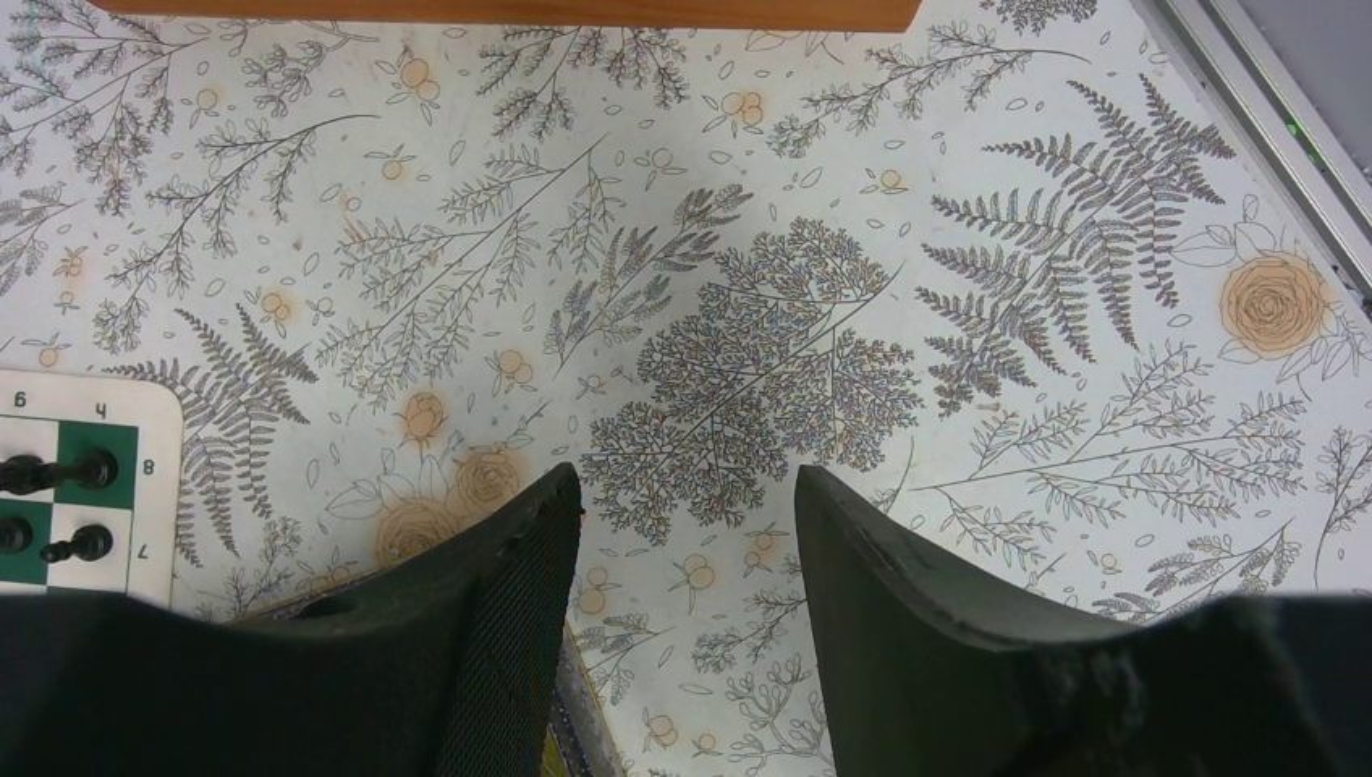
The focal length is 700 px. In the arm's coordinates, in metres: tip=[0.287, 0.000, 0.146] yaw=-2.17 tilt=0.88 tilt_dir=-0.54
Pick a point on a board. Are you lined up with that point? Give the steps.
Board: at (68, 413)
Spot straight below the gripper: (715, 443)
Gap right in the image ≈ -0.286 m
Gap up in the image ≈ 0.011 m
Image right, in the arm's axes = (cos(yaw), sin(yaw)) = (cos(-2.17), sin(-2.17)) = (-0.564, -0.826)
Image up, in the arm's axes = (-sin(yaw), cos(yaw)) = (0.826, -0.564)
Move = gap right × image right + gap up × image up = -0.286 × (-0.564, -0.826) + 0.011 × (0.826, -0.564) = (0.170, 0.230) m
Goal = tip + move = (0.287, 0.000) + (0.170, 0.230) = (0.457, 0.230) m
Length of the move = √(0.170² + 0.230²) = 0.286 m
Lined up (within 0.02 m)? 0.286 ≥ 0.02, so no
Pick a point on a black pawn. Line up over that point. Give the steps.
Black pawn: at (88, 546)
Spot straight below the gripper: (715, 443)
Gap right in the image ≈ -0.270 m
Gap up in the image ≈ -0.045 m
Image right, in the arm's axes = (cos(yaw), sin(yaw)) = (cos(-2.17), sin(-2.17)) = (-0.564, -0.826)
Image up, in the arm's axes = (-sin(yaw), cos(yaw)) = (0.826, -0.564)
Move = gap right × image right + gap up × image up = -0.270 × (-0.564, -0.826) + (-0.045) × (0.826, -0.564) = (0.115, 0.248) m
Goal = tip + move = (0.287, 0.000) + (0.115, 0.248) = (0.402, 0.248) m
Length of the move = √(0.115² + 0.248²) = 0.273 m
Lined up before moving (within 0.02 m)? 0.273 ≥ 0.02, so no
